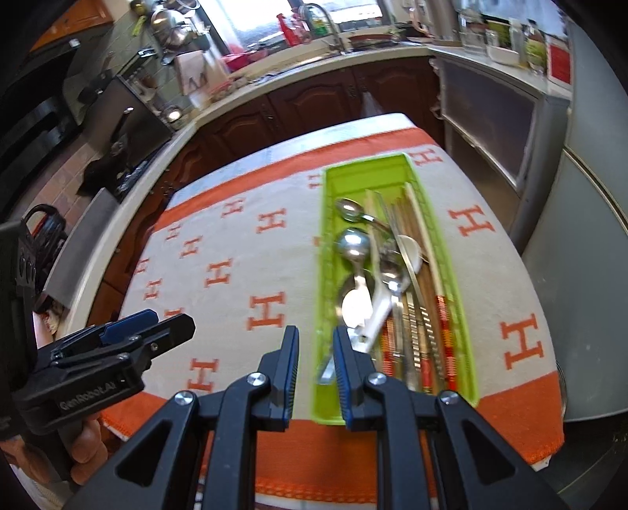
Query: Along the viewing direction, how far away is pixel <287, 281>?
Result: Around 11.1 inches.
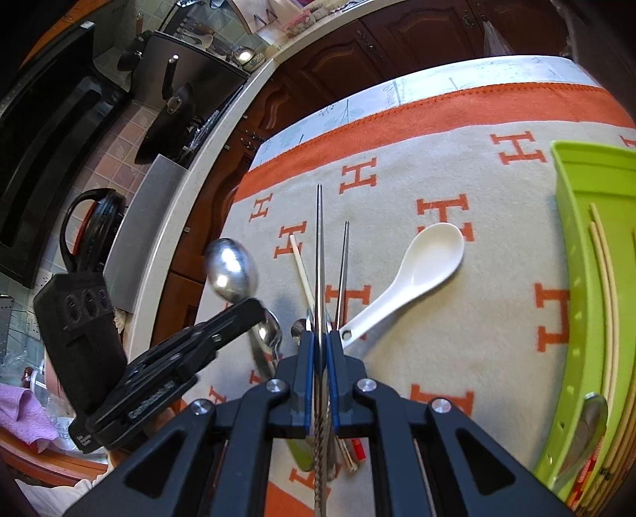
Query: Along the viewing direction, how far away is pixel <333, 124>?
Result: Around 13.1 inches.
